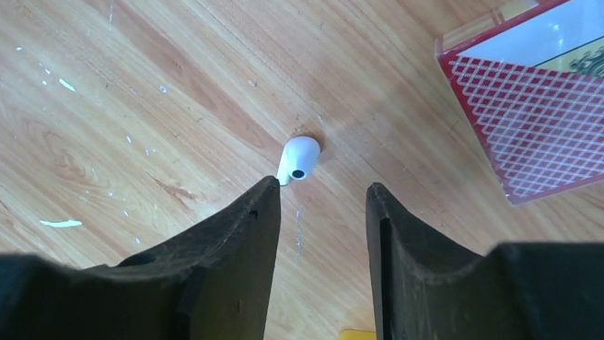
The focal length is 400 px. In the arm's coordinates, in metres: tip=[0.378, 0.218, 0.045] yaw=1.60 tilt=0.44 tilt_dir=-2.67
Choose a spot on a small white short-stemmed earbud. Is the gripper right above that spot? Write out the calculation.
Small white short-stemmed earbud: pixel (299, 156)
Spot straight below the gripper: (337, 149)
Offset right in the image ≈ -0.014 m
Offset up in the image ≈ 0.001 m
Image right, in the arm's axes = (cos(yaw), sin(yaw)) = (cos(1.60), sin(1.60)) = (-0.029, 1.000)
Image up, in the arm's axes = (-sin(yaw), cos(yaw)) = (-1.000, -0.029)
Move = offset right × image right + offset up × image up = -0.014 × (-0.029, 1.000) + 0.001 × (-1.000, -0.029) = (-0.001, -0.014) m
Goal = tip + move = (0.378, 0.218) + (-0.001, -0.014) = (0.377, 0.204) m
Distance to move = √((-0.001)² + (-0.014)²) = 0.014 m
Lined up (within 0.02 m)? 0.014 < 0.02, so yes
